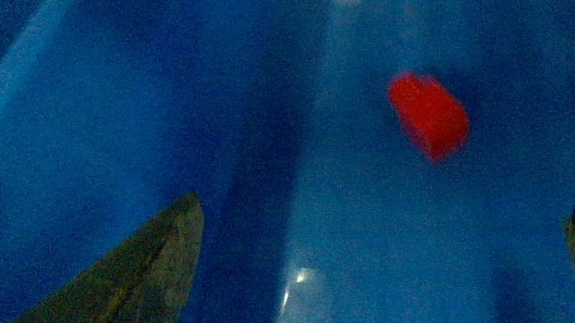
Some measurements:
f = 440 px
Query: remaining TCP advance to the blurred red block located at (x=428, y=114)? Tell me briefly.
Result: Looks like 17.2 cm.
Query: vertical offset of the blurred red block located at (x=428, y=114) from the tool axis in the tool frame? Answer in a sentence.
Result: It's 7.6 cm down in the gripper's frame.
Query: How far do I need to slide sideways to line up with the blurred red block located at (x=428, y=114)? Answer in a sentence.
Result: That's 4.4 cm right.
